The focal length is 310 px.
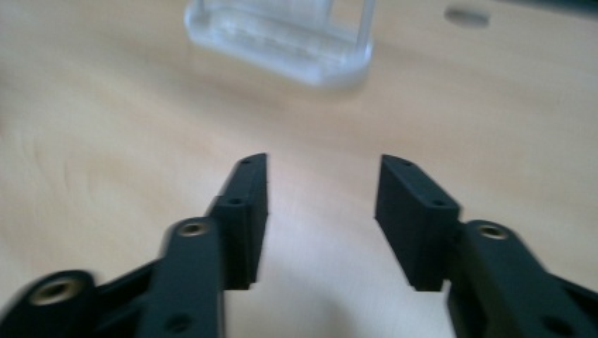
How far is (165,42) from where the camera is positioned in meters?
0.27

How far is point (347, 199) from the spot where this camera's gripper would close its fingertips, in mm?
60

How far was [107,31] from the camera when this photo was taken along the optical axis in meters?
0.28

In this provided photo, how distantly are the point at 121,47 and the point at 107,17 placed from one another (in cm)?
6.5

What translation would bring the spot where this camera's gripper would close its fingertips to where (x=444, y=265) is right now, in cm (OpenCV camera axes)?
(2.8, 1.8, -3.7)

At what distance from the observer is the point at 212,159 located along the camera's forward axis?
0.18 m

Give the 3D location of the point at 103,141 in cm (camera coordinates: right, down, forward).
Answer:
(-11.9, -1.7, 18.7)

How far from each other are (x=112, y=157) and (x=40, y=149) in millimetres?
46

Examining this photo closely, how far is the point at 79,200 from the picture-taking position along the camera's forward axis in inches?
6.23

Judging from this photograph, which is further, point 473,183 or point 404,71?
point 404,71

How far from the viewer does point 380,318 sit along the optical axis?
0.13m

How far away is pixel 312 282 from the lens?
0.14m

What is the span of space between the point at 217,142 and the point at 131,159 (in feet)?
0.16

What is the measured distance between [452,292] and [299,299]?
0.08 metres

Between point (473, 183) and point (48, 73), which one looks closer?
point (473, 183)

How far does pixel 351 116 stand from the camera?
21.5 centimetres

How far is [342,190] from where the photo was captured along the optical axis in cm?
17.3

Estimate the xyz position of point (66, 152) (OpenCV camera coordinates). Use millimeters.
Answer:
(-137, -9, 180)

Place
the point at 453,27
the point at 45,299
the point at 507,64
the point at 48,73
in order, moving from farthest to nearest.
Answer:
1. the point at 453,27
2. the point at 507,64
3. the point at 48,73
4. the point at 45,299

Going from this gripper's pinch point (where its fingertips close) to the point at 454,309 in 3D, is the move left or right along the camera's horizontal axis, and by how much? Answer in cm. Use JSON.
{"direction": "right", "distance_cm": 2.7}

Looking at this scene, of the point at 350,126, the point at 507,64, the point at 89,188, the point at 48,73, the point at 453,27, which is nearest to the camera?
the point at 89,188

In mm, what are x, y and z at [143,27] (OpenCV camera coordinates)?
(-146, -133, 285)

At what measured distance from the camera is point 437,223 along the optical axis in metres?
0.07

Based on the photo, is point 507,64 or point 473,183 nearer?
point 473,183

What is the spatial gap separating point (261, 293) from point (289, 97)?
14.1 cm

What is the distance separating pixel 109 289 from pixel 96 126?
171 millimetres

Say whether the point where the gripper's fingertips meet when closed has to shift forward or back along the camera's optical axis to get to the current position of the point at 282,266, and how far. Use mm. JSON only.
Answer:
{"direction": "forward", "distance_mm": 31}
